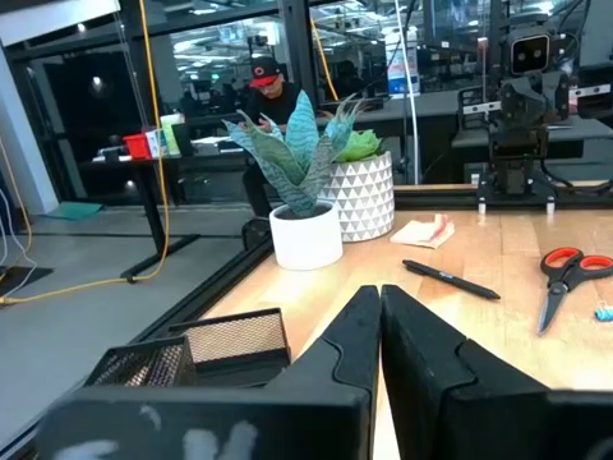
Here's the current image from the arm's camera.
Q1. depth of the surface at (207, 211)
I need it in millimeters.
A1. 4135

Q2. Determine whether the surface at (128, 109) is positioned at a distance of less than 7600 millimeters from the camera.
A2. Yes

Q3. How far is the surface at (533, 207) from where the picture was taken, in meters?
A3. 0.680

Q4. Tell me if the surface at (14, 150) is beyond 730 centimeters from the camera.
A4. No

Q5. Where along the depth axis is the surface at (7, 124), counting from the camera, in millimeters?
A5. 4160

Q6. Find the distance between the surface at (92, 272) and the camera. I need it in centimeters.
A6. 303.2

